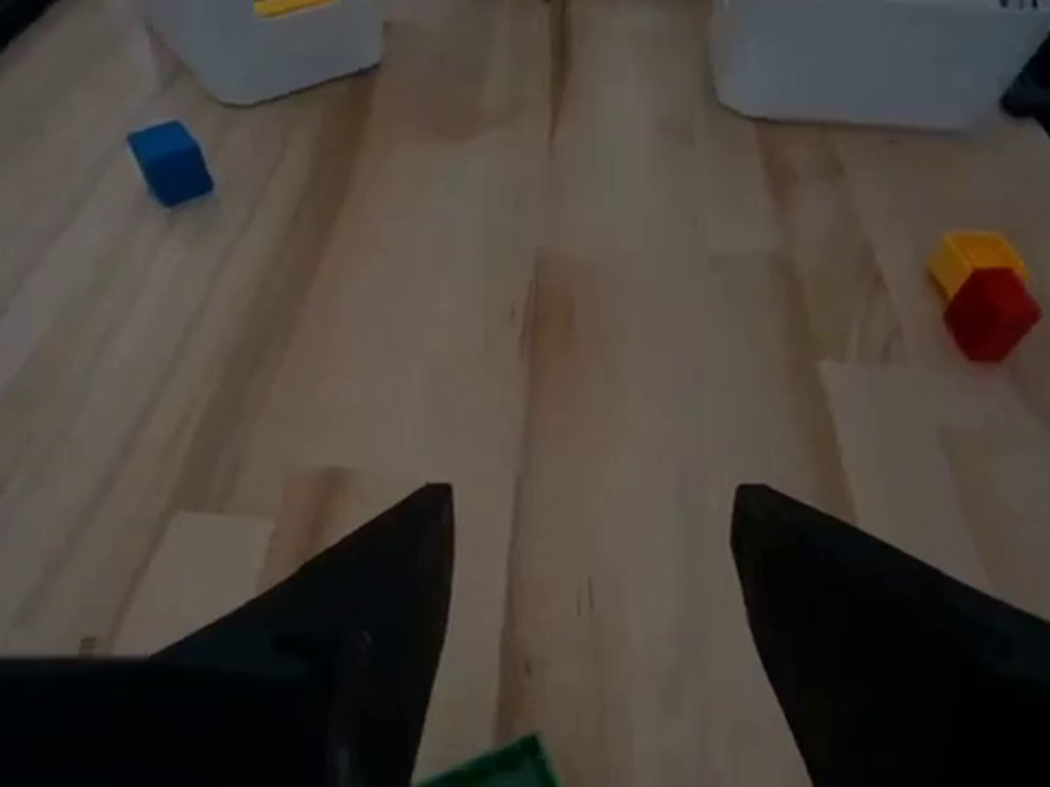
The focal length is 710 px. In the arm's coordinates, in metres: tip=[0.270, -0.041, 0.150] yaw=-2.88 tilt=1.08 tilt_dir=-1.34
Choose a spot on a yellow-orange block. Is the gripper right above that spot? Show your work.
Yellow-orange block: pixel (974, 250)
Going straight down, the gripper lands at: (548, 762)
Gap right in the picture ≈ 0.215 m
Gap up in the picture ≈ 0.236 m
Picture right, in the arm's axes = (cos(yaw), sin(yaw)) = (cos(-2.88), sin(-2.88)) = (-0.966, -0.259)
Picture up, in the arm's axes = (-sin(yaw), cos(yaw)) = (0.259, -0.966)
Move = gap right · picture right + gap up · picture up = 0.215 · (-0.966, -0.259) + 0.236 · (0.259, -0.966) = (-0.147, -0.284) m
New position = tip + move = (0.270, -0.041) + (-0.147, -0.284) = (0.123, -0.325) m
Distance to move = √((-0.147)² + (-0.284)²) = 0.320 m
Lined up (within 0.02 m)? 0.320 ≥ 0.02, so no
